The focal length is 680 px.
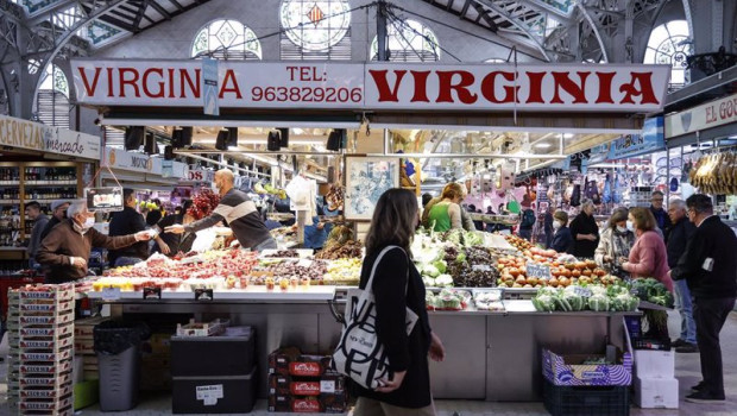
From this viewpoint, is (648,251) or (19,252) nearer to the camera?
(648,251)

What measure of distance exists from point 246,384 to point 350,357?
237 cm

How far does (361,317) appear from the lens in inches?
117

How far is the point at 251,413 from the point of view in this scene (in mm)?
5070

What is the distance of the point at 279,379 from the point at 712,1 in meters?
8.33

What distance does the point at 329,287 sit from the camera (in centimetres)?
532

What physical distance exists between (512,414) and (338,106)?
104 inches

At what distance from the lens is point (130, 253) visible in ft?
27.5

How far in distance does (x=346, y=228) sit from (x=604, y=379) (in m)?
3.70

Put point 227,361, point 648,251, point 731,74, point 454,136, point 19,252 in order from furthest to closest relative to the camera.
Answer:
point 19,252 → point 454,136 → point 731,74 → point 648,251 → point 227,361

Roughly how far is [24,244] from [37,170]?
5.47 feet

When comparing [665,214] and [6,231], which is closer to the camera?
[665,214]

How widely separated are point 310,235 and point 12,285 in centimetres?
419

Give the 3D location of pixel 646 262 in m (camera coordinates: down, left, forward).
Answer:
(0.50, -2.57, 6.35)

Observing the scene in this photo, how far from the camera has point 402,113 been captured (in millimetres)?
5410

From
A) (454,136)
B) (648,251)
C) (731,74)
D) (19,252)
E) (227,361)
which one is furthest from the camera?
(19,252)

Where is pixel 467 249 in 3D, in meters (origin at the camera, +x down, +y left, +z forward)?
(0.38, -0.93, 6.41)

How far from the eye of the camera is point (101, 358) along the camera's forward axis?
16.7ft

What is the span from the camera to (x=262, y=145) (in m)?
9.75

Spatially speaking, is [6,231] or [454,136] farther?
[6,231]

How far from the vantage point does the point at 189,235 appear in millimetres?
8688

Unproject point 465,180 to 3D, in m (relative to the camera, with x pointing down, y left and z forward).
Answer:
(-0.68, -2.36, 16.69)

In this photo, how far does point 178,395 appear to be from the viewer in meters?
5.02
